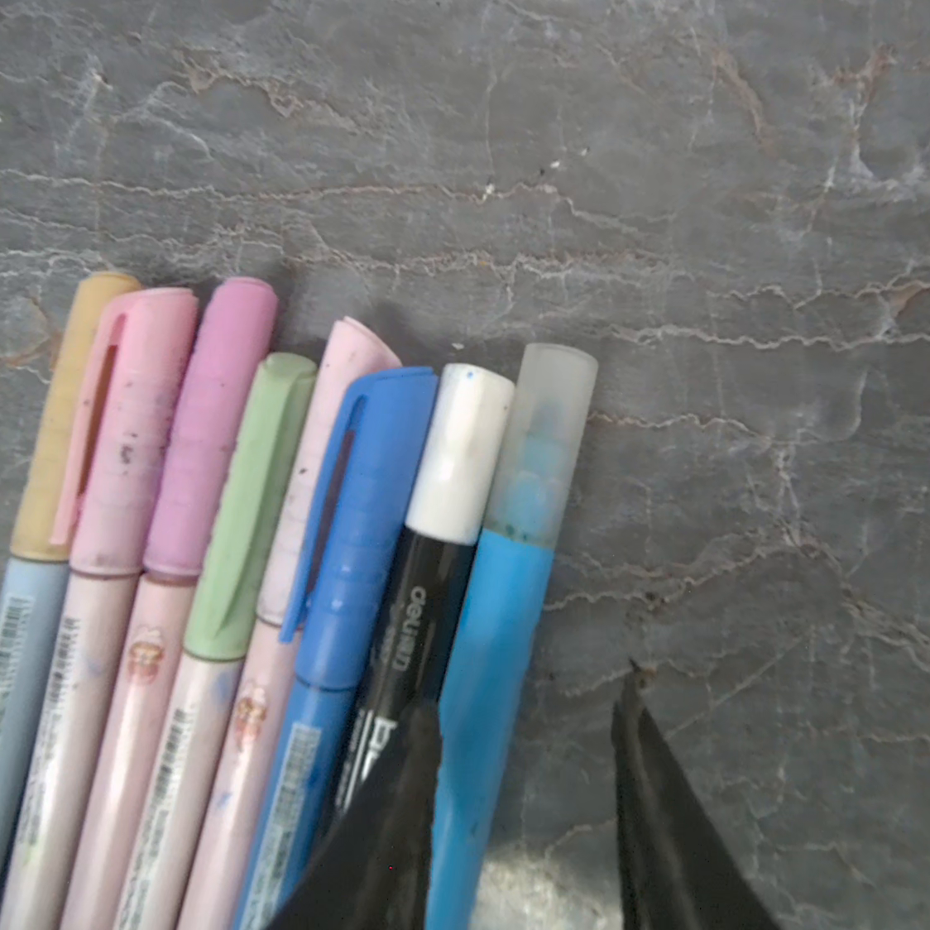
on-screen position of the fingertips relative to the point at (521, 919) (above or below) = above
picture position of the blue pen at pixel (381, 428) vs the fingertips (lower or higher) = higher
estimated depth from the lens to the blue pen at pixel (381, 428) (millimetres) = 107
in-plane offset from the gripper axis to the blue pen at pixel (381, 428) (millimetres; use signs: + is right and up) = [-26, 39]
